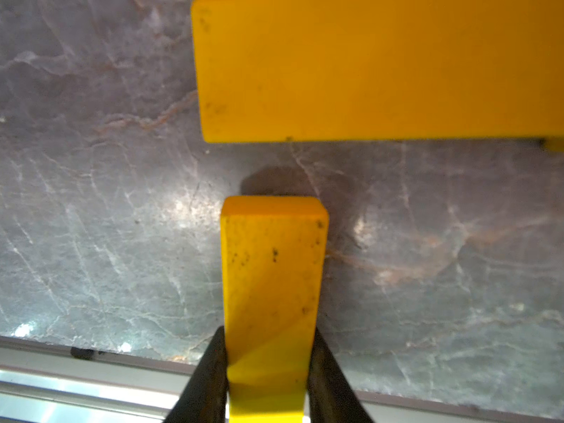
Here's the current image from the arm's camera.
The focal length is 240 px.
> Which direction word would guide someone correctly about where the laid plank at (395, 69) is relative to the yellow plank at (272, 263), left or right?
right
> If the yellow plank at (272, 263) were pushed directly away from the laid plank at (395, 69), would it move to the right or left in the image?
left
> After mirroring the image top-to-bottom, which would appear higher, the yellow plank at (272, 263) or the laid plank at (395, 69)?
the yellow plank
